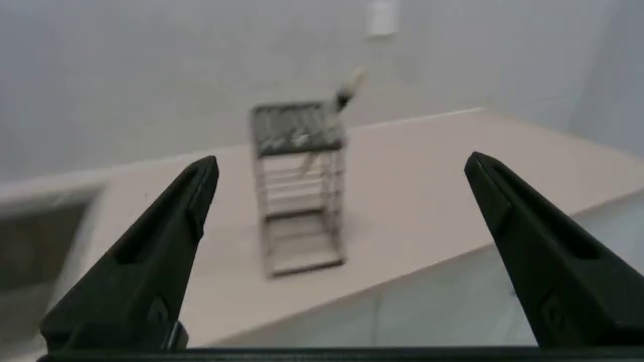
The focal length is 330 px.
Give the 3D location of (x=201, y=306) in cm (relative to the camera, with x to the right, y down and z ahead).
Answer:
(-15.8, 16.0, 43.6)

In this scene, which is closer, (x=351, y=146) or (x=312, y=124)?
(x=312, y=124)

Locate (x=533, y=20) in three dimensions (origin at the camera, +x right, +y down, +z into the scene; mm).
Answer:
(692, -537, 1070)

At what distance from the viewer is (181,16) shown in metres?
0.754

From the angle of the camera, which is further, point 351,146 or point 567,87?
point 567,87

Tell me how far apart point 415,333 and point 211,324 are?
35.6cm

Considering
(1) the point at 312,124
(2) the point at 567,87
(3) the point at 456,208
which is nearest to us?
(1) the point at 312,124

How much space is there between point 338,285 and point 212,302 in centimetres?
17.3

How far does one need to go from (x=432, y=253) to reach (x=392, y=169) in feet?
1.052

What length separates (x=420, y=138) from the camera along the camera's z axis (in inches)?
39.08

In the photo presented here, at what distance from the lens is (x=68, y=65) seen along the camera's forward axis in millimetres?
709

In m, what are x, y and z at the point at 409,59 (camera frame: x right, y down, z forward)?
(0.273, -0.391, 1.027)

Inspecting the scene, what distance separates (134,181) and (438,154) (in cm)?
76.4

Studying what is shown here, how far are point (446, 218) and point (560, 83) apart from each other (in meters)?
1.065

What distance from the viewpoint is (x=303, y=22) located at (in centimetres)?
86.7

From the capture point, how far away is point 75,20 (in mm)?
683

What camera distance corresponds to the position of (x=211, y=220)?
0.616 metres

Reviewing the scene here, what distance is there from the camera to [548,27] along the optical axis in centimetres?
110.8

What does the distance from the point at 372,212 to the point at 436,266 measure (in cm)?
17.0

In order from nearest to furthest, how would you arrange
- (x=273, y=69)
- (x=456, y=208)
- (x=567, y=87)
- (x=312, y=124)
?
(x=312, y=124) → (x=456, y=208) → (x=273, y=69) → (x=567, y=87)

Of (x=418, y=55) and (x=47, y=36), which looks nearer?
(x=47, y=36)

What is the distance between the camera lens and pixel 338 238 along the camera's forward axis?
556 mm

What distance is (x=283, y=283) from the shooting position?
47.3 centimetres
